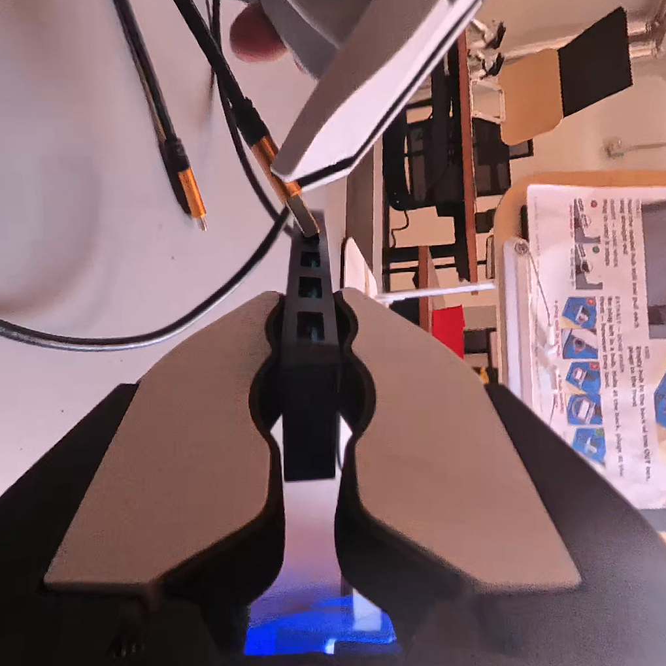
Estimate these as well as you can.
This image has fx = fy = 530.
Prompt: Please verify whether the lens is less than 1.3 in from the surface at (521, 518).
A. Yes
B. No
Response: B

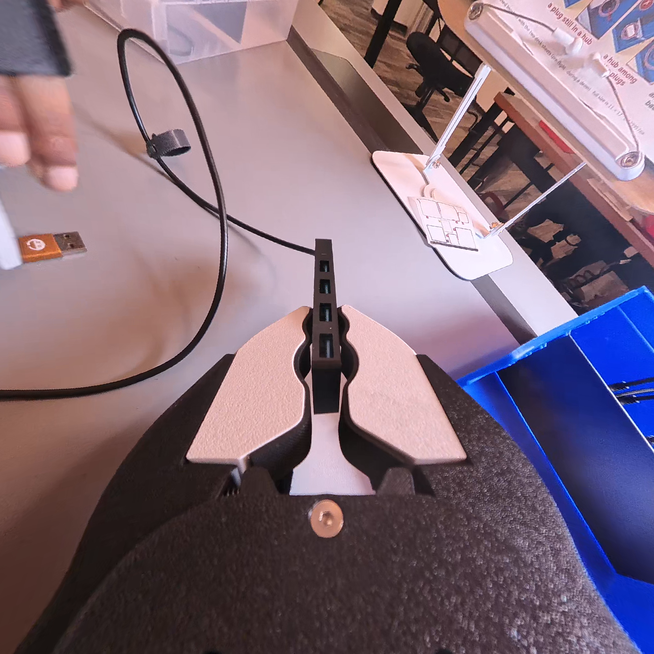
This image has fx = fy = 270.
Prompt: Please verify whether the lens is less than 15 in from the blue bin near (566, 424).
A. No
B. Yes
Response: B

